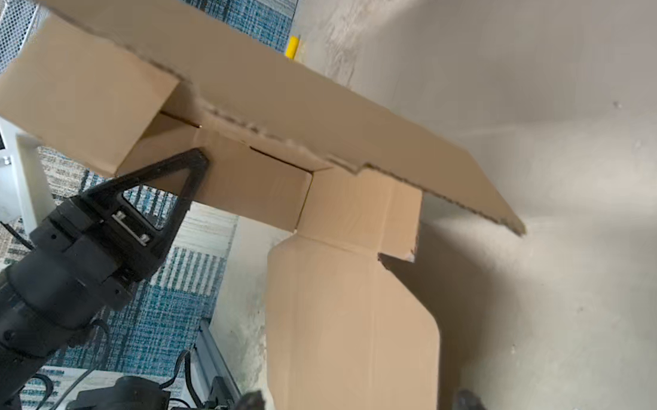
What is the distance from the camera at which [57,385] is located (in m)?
0.68

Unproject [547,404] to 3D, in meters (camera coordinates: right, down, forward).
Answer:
(0.086, 0.073, 0.155)

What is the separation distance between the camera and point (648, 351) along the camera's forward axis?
12.9cm

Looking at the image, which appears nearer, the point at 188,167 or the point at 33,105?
the point at 33,105

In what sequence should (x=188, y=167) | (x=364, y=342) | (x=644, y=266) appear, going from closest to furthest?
1. (x=644, y=266)
2. (x=364, y=342)
3. (x=188, y=167)

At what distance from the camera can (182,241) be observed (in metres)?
0.75

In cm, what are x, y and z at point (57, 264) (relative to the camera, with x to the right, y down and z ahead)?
(-15.4, 3.2, 24.5)

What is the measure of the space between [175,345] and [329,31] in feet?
1.87

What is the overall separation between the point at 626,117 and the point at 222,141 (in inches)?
10.10

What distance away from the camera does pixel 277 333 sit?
1.149ft

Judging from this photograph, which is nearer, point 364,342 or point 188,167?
point 364,342

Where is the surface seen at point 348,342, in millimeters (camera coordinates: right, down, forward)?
(12, 75, 239)

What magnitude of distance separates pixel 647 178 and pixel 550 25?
96 millimetres

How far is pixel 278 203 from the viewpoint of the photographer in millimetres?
332

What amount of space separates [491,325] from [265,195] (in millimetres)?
198

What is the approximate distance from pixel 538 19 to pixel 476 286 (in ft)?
0.45

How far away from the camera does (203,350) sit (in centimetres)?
68.8

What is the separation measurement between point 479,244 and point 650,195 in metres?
0.08

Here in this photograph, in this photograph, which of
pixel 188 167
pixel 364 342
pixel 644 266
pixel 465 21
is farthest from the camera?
pixel 188 167

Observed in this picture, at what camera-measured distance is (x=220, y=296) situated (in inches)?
26.67

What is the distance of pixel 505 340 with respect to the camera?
0.589 ft

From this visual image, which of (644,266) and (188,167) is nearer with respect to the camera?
(644,266)

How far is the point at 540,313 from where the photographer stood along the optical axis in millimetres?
167
